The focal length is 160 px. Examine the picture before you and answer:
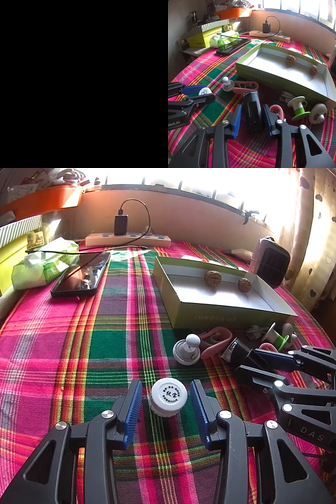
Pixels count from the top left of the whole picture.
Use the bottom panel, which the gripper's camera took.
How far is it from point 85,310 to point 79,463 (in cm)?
16.6

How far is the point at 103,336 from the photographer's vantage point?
156mm

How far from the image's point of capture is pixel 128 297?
209mm

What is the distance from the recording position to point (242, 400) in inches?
5.19

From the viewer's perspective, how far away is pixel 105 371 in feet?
0.42

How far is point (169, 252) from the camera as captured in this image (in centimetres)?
39.6

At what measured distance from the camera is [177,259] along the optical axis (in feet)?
0.85

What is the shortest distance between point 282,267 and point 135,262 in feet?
1.26

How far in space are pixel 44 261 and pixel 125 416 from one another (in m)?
0.27

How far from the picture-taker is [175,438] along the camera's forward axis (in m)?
0.10

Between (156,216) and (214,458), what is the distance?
2.203ft

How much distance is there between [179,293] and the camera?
0.24 m

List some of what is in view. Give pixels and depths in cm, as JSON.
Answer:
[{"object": "small white capped bottle", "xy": [168, 395], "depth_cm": 10.7}]

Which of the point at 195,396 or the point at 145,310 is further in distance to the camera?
the point at 145,310

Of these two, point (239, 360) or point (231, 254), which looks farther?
point (231, 254)

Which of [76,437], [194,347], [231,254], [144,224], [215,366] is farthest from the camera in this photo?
[231,254]

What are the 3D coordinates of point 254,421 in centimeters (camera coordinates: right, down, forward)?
(8.1, 7.9, 11.7)

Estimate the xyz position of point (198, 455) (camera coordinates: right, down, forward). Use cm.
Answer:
(2.3, 8.9, 9.4)
